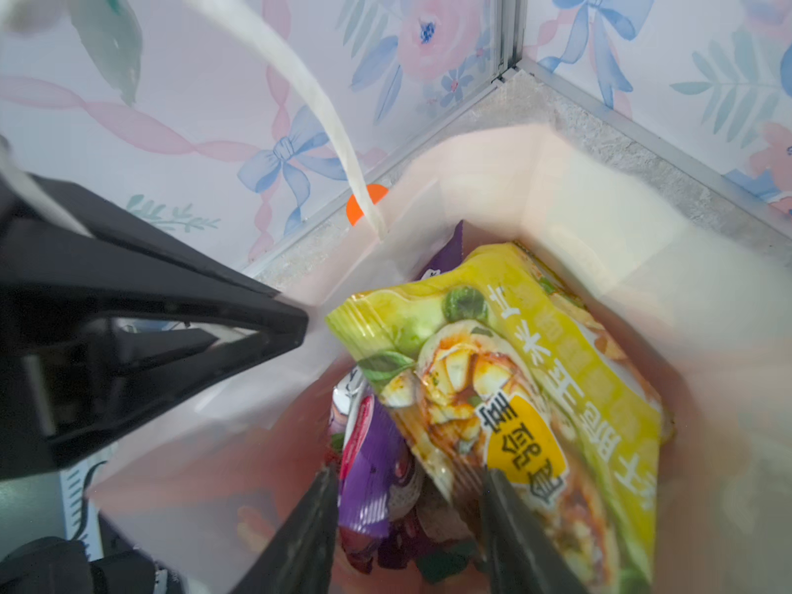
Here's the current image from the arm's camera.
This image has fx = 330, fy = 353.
[request] gripper right or left of the yellow snack packet at column 552, row 370?
[reply] left
[request] Is the gripper misaligned with the purple packet at column 371, row 462 by more than 4 cm? Yes or no?
[reply] no
[request] Down or up — which way should the gripper shift in the frame to retreat from the yellow snack packet at column 552, row 370?
[reply] down
